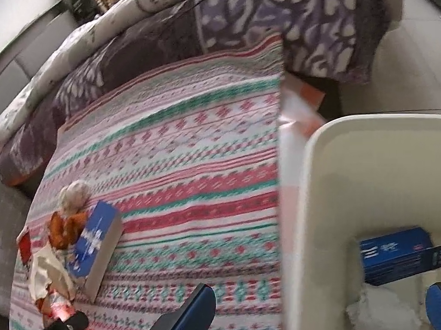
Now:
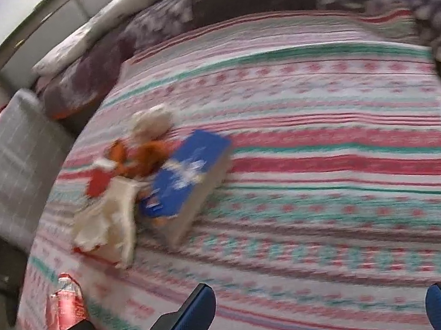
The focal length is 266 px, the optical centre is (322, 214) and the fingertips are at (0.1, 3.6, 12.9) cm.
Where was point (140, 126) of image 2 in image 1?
[65, 201]
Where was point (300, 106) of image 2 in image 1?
[168, 165]
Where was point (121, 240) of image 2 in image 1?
[63, 296]
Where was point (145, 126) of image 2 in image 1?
[68, 201]
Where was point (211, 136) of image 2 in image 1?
[107, 206]
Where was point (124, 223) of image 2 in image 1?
[63, 283]
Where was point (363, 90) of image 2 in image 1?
[215, 138]
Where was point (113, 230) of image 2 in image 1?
[57, 289]
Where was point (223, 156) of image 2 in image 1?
[114, 223]
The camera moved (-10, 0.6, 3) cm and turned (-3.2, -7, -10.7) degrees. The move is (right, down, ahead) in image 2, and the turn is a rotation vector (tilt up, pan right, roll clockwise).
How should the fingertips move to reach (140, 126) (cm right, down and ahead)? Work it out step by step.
In image 1: (65, 201)
Lens distortion: too large to triangulate
Depth by eye ≈ 23.6 cm
Right of the camera ≈ -20.5 cm
Down from the camera ≈ -10.0 cm
From the fingertips = (right, down, depth) - fingertips = (-20.5, -10.0, 23.6) - (0.1, 3.6, 12.9) = (-20.6, -13.6, 10.7) cm
Between the fingers? no
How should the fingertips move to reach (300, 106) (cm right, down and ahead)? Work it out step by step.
In image 1: (168, 165)
Lens distortion: too large to triangulate
Depth by eye ≈ 22.8 cm
Right of the camera ≈ -2.0 cm
Down from the camera ≈ -10.0 cm
From the fingertips = (right, down, depth) - fingertips = (-2.0, -10.0, 22.8) - (0.1, 3.6, 12.9) = (-2.1, -13.6, 9.9) cm
Between the fingers? no
